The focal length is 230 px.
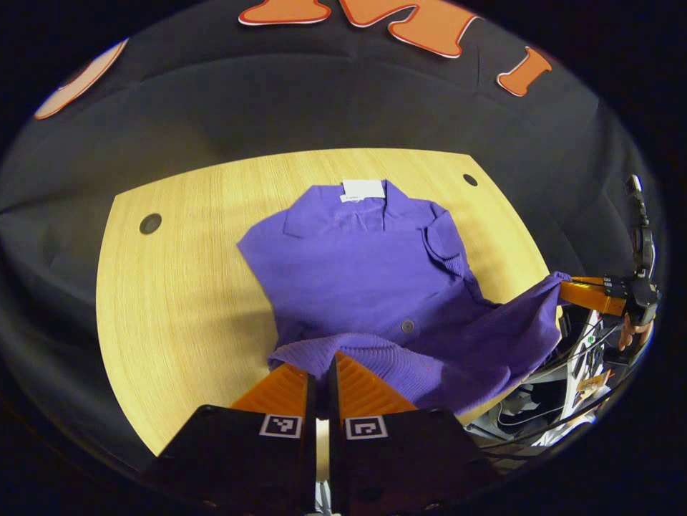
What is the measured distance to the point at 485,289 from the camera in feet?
1.388

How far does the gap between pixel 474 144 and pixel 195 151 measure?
783mm

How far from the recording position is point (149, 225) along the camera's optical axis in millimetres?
350

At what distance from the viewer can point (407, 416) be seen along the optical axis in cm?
6.5

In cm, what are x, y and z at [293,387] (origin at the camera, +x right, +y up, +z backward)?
(-2.3, -7.2, -9.4)

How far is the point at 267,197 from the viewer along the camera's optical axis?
1.417ft

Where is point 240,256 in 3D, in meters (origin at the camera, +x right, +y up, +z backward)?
(-0.176, 0.003, -0.365)

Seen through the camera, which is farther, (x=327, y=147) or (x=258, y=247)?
(x=327, y=147)

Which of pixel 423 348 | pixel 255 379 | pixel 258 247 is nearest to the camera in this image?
pixel 255 379

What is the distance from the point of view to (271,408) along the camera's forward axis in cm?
7.3

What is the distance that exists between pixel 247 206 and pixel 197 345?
0.305 m

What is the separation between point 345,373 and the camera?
0.372 ft

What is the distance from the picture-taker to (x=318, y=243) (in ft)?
1.304

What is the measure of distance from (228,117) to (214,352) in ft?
1.496

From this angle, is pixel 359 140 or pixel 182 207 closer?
pixel 182 207

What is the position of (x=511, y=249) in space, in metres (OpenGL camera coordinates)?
(0.457, 0.029, -0.499)

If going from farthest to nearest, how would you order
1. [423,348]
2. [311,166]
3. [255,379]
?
1. [311,166]
2. [423,348]
3. [255,379]

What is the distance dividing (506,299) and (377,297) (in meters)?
0.328

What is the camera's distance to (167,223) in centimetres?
36.1

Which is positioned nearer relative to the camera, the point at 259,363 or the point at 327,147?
the point at 259,363

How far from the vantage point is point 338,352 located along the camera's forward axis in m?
0.143

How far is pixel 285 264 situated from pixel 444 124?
1.806 ft

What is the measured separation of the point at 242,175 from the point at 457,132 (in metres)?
0.587
